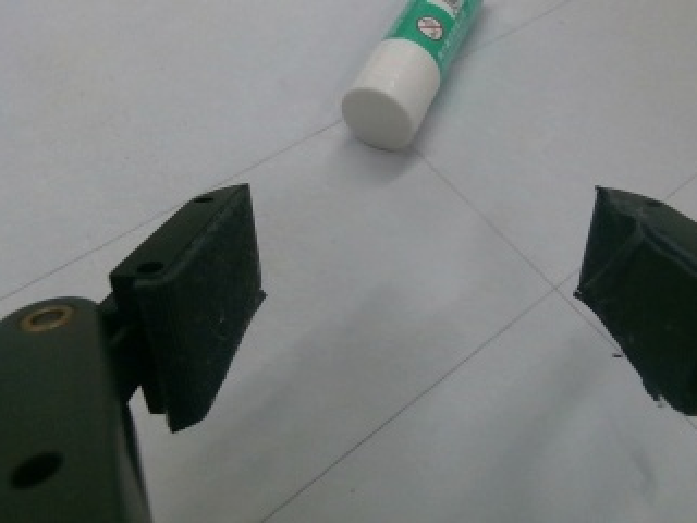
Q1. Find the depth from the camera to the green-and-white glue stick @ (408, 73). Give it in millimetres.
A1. 148 millimetres from the camera.

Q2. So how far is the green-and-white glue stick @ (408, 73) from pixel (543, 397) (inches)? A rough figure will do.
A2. Looks like 4 inches.

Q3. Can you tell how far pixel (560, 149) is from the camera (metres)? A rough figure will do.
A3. It's roughly 0.16 metres from the lens.

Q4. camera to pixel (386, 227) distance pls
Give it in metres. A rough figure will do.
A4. 0.15 metres or so.

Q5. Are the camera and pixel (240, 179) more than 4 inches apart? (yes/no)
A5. Yes.

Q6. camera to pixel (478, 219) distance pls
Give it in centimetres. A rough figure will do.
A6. It's about 15 centimetres away.

